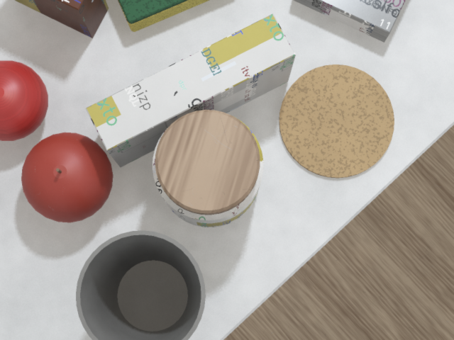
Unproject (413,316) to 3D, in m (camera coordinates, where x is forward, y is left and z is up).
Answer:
(1.400, -0.284, -0.223)

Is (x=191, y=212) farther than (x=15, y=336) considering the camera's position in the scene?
No

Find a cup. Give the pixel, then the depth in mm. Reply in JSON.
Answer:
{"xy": [140, 289], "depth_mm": 737}

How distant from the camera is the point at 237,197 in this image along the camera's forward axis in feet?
2.155

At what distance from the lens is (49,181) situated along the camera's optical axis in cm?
68.9

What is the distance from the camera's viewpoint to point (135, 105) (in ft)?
2.210

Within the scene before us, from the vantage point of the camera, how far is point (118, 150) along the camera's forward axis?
687mm

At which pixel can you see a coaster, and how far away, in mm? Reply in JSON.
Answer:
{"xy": [336, 121], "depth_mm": 757}

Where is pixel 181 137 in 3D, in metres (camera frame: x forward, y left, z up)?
(0.663, 0.032, 0.023)

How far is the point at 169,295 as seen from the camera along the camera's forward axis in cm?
73.7

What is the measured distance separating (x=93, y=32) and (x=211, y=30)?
0.098m

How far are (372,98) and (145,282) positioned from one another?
23.8 cm

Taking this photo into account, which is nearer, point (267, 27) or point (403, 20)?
point (267, 27)

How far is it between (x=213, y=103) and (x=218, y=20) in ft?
0.343

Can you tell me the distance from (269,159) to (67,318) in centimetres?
20.8

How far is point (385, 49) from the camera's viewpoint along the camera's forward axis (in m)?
0.769

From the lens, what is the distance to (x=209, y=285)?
742mm

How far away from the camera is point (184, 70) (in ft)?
2.222

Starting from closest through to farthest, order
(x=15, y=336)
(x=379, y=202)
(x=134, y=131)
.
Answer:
1. (x=134, y=131)
2. (x=15, y=336)
3. (x=379, y=202)
